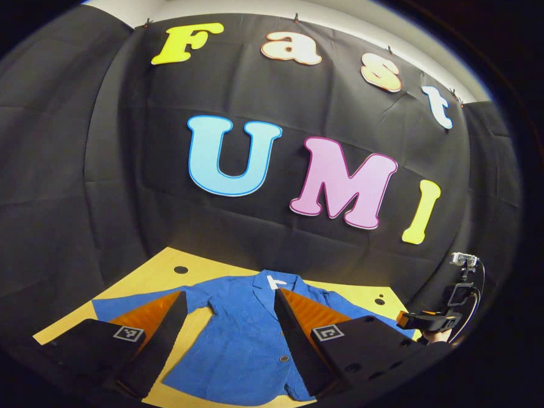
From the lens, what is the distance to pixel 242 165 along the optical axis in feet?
2.180

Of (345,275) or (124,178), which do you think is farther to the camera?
(345,275)

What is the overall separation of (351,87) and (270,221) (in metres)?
0.669

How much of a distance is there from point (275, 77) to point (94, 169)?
82.9cm

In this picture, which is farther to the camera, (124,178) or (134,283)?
(124,178)

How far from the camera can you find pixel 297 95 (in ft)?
1.970

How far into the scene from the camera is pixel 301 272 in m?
0.786

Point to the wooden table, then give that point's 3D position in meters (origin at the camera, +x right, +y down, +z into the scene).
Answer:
[143, 283], at (-0.396, 0.293, 0.480)

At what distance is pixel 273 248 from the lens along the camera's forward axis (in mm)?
753

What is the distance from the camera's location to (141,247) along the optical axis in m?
0.791

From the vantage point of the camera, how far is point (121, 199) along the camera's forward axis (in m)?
0.664

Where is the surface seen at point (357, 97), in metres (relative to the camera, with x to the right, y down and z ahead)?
(0.343, -0.438, 0.581)

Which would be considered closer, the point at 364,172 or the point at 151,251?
the point at 364,172

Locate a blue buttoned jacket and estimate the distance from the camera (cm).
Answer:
[241,338], 37.5 cm

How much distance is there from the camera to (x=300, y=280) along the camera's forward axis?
2.366 feet

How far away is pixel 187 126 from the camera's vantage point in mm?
612

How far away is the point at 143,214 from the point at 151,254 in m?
0.245

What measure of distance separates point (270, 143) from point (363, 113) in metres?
0.388

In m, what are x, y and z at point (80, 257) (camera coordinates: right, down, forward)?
(-0.795, 0.266, 0.501)
